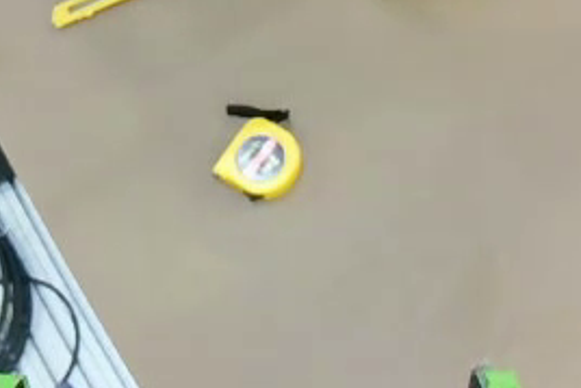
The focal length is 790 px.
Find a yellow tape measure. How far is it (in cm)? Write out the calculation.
Pixel: (259, 163)
Opposite edges: (253, 198), (264, 112)
Span in the image = sqrt((264 - 253)^2 + (198 - 112)^2) = 87 px
Actual span ≈ 7.1 cm
Distance = focal length * actual span / span in the image = 790 * 7.1 / 87 = 64.5 cm
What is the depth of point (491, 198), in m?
0.602
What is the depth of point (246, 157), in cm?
62.0
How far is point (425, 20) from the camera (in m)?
0.664
